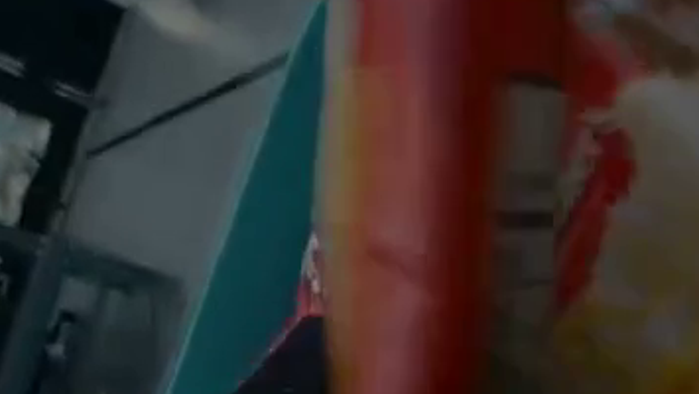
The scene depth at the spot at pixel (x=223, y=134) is 2.62 m.
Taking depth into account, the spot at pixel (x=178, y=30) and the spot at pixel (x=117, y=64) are 0.97 m apart.
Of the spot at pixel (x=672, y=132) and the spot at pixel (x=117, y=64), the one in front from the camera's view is the spot at pixel (x=672, y=132).
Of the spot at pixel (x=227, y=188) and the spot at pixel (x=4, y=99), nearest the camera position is the spot at pixel (x=227, y=188).
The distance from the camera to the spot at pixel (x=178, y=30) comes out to 3.57 m.
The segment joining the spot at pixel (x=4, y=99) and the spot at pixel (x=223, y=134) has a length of 2.21 m.
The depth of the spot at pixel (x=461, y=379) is 0.06 m.
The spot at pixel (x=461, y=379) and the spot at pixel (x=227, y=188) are 2.40 m apart.
